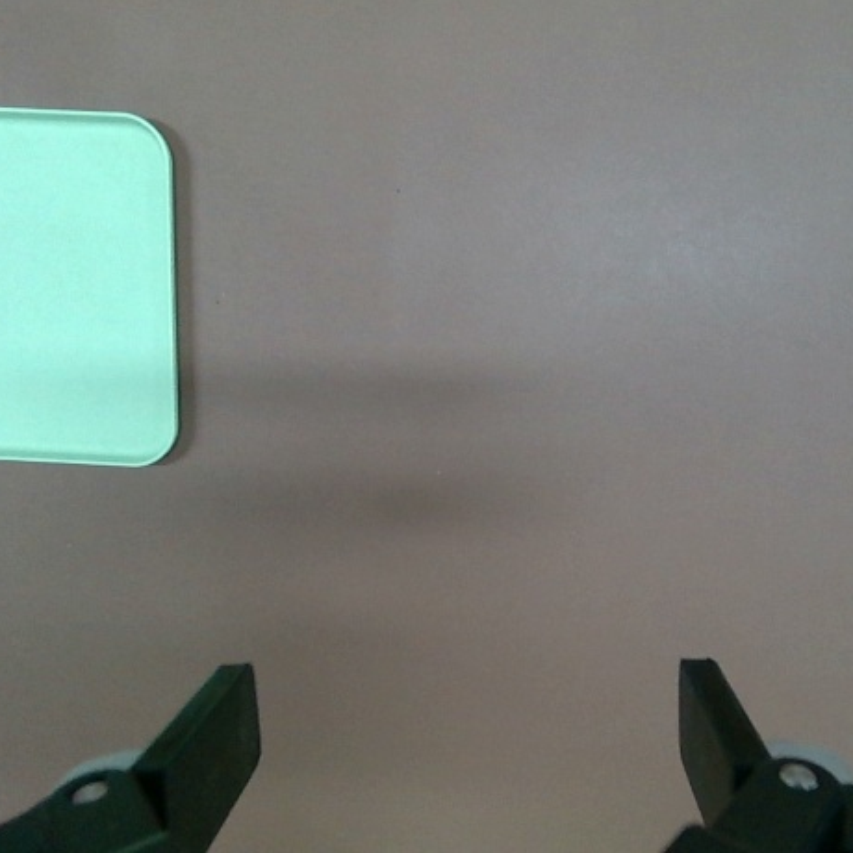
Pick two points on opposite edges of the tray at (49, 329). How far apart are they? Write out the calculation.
Real span ≈ 26.6 cm
Opposite edges: (48, 112), (48, 460)
Apparent span = 460 - 112 = 348 px
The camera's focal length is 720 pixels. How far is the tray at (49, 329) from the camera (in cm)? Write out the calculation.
Depth = focal length · real span / apparent span = 720 · 26.6 / 348 = 55.0 cm
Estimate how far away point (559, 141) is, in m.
0.524
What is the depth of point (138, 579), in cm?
58.5
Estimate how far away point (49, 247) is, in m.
0.543
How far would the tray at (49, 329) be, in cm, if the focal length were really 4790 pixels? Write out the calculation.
Depth = focal length · real span / apparent span = 4790 · 26.6 / 348 = 366.1 cm
